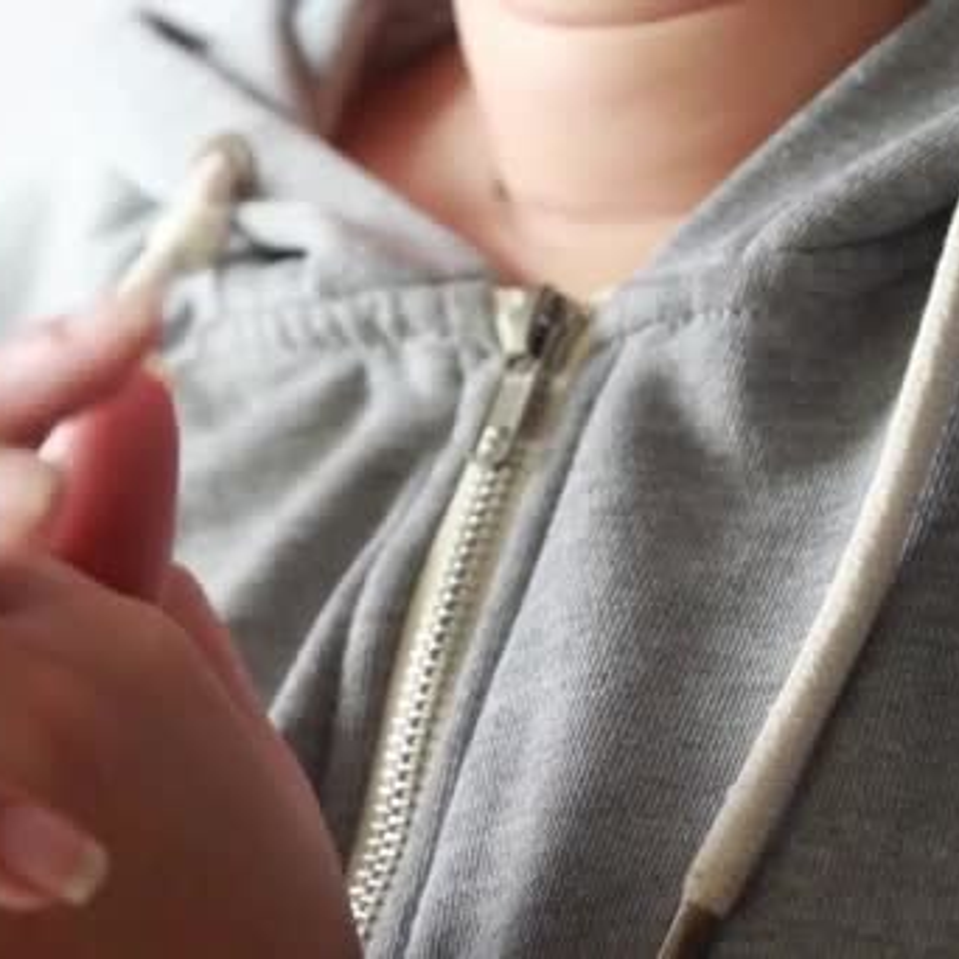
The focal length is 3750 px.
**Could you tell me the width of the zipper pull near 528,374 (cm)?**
0.8 cm

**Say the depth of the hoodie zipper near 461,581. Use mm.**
650 mm

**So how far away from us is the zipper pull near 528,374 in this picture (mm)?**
669 mm

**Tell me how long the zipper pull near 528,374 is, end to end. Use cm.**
3.3 cm

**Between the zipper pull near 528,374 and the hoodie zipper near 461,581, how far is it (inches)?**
1.7 in

